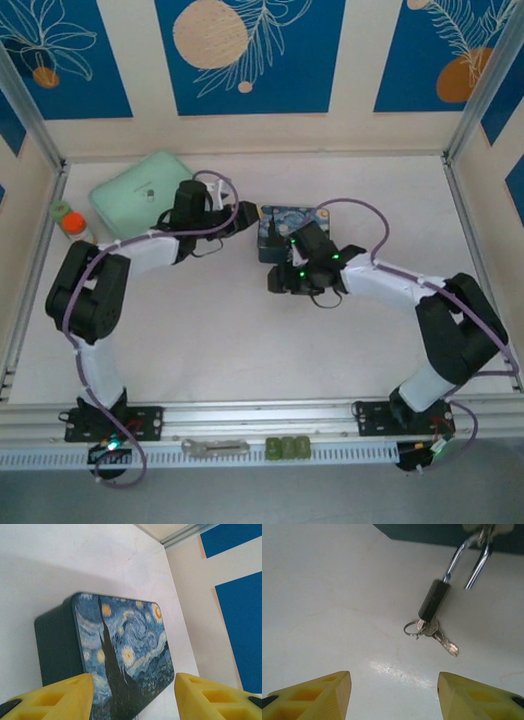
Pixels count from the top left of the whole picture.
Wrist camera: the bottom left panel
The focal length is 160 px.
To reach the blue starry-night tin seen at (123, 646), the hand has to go left.
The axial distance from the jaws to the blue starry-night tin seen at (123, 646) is 0.074 metres.
